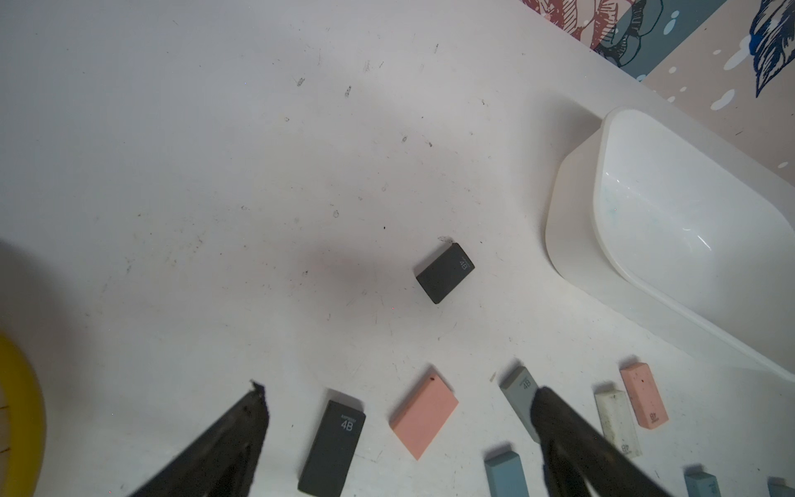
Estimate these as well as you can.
[request] Shift needed to aim at the salmon eraser at (417, 421), excluding any forward motion (cm)? Answer in JSON. Use signs: + is right and down.
[reply] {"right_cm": 1.5, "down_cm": 9.4}
[request] does the black eraser at (448, 270) fall within 8 centimeters of gripper tips
Answer in JSON.
[reply] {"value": false}
[request] what's the side-to-side gap from the fingers to the blue eraser at (503, 466)
I need it in cm. Answer in JSON. Count right as positive.
[reply] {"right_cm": 7.4}
[request] Based on the hand-eye camera, up or down to aim at the blue eraser at (503, 466)? Answer in JSON.
[reply] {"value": "down"}
[request] Tool tip moves 3 centimeters along its heading. Still short of the salmon eraser at (417, 421) afterwards? Answer in JSON.
[reply] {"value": true}
[request] Is the blue eraser at (503, 466) beyond where the jaws end up after a 9.4 centimeters advance along their pointing direction? Answer in JSON.
[reply] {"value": false}
